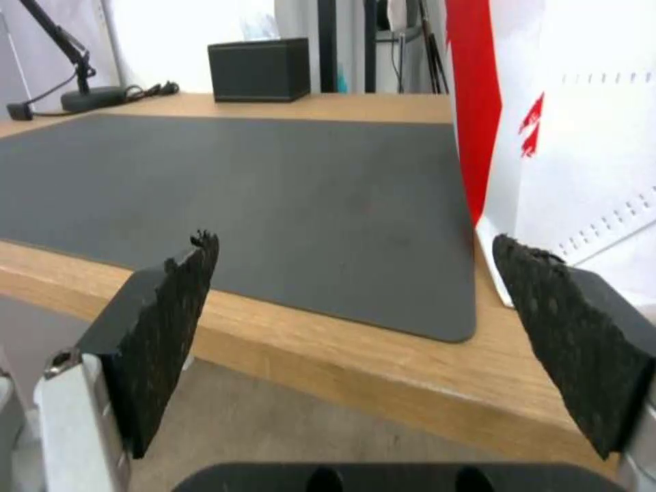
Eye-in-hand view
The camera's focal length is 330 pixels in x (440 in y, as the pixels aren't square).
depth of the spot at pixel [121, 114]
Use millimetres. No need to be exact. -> Around 703 mm.
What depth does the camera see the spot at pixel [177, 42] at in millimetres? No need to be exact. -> Around 929 mm.
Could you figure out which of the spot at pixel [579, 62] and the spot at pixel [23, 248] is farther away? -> The spot at pixel [23, 248].
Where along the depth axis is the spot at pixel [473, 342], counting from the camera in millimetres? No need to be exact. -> Around 176 mm.
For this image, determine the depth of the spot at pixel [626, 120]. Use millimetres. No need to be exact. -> Around 153 mm.
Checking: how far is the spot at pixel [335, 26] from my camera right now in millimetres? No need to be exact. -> Around 917 mm.
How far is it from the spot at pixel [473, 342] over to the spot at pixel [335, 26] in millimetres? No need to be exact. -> Around 889 mm.
